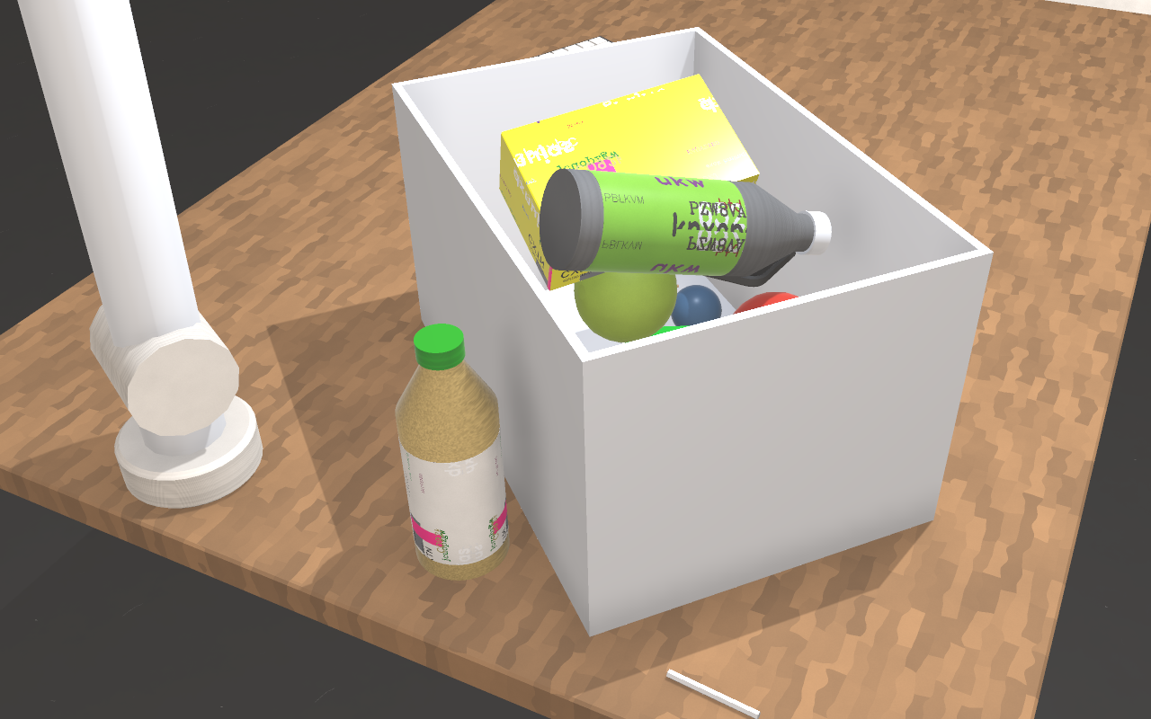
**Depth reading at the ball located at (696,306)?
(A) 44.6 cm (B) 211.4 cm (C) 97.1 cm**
(C)

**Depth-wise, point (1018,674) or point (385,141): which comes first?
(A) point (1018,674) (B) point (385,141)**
(A)

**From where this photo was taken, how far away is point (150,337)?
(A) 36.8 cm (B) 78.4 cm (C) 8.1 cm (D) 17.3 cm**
(B)

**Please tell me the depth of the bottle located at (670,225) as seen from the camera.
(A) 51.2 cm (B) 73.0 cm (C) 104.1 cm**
(B)

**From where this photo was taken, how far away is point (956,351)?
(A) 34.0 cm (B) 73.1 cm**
(B)

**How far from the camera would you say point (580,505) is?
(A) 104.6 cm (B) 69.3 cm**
(B)

